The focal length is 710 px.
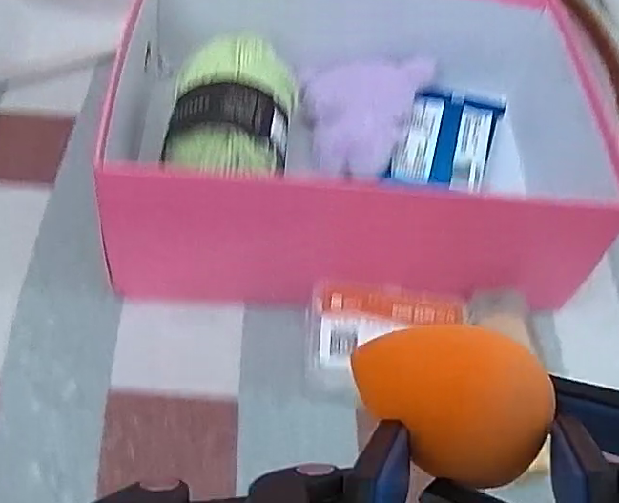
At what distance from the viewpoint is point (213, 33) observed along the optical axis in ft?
1.62

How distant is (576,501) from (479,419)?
45mm

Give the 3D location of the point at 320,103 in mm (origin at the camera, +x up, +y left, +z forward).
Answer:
(101, -6, 482)

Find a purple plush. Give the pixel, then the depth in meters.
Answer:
[364,113], 0.469 meters

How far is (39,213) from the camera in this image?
0.43 meters

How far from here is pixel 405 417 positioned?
15.8 cm

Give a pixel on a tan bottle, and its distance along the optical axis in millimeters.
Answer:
[503, 308], 398 millimeters

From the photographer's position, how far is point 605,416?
15.4 centimetres

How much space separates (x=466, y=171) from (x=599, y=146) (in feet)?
0.30

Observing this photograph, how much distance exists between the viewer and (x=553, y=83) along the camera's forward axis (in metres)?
0.46

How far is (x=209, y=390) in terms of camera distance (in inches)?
14.87

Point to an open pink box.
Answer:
(355,246)

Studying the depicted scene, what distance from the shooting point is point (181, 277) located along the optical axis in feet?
1.28

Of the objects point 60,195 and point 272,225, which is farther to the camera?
point 60,195

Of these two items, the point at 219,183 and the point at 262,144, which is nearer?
the point at 219,183

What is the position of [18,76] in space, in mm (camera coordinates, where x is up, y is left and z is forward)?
(127, 222, 491)

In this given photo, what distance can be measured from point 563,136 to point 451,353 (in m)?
0.33

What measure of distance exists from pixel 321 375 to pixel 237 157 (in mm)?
132

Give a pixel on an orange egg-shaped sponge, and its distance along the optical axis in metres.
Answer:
(455, 404), 0.152 metres

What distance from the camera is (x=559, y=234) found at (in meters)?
0.37

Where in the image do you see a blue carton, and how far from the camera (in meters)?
[450, 141], 0.484 meters

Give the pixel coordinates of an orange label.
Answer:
(393, 313)

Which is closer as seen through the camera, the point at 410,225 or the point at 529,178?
the point at 410,225
